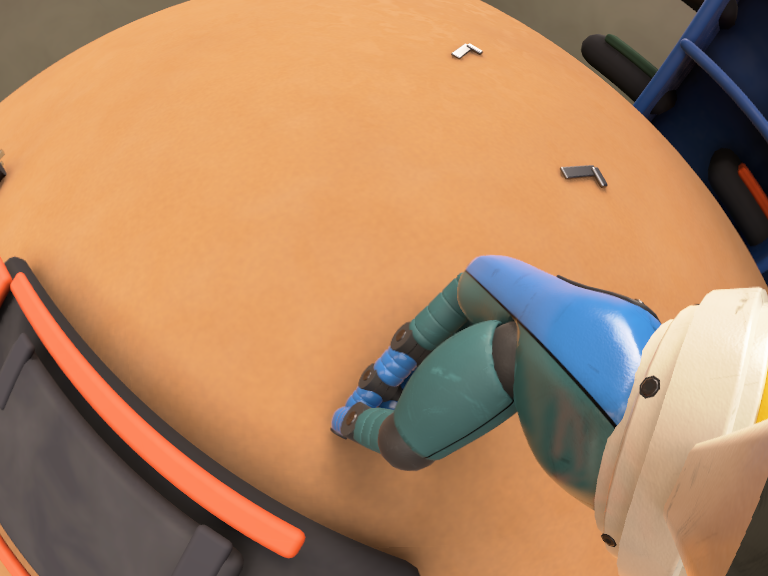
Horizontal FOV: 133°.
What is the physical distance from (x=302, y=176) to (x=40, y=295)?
20.6cm

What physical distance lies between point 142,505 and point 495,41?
2.118 ft

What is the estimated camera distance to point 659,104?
501mm

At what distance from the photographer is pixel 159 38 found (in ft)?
1.022

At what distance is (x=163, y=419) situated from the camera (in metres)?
0.142

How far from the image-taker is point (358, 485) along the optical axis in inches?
5.78

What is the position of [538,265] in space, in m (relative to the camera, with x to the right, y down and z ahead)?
(0.112, -0.016, 0.222)

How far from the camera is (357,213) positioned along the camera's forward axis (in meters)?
0.215

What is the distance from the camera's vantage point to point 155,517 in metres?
0.085

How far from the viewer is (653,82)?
1.386 feet

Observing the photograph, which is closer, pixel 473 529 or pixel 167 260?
pixel 473 529

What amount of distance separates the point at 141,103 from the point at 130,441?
331 mm

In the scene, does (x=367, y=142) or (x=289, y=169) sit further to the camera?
(x=367, y=142)

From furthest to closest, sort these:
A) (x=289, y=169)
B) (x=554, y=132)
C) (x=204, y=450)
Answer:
(x=554, y=132)
(x=289, y=169)
(x=204, y=450)

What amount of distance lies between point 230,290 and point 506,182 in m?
0.224

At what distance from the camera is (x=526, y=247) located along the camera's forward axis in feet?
0.743

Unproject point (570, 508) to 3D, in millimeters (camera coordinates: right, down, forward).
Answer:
(117, 138, 151)

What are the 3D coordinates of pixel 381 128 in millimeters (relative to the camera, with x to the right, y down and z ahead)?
(-2, -135, 257)

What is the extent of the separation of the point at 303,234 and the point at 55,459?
0.192m

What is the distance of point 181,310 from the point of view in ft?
0.555

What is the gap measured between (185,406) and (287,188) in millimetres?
155

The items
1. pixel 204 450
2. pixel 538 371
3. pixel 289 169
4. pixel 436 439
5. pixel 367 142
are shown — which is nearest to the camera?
pixel 538 371

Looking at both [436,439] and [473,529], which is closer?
[436,439]
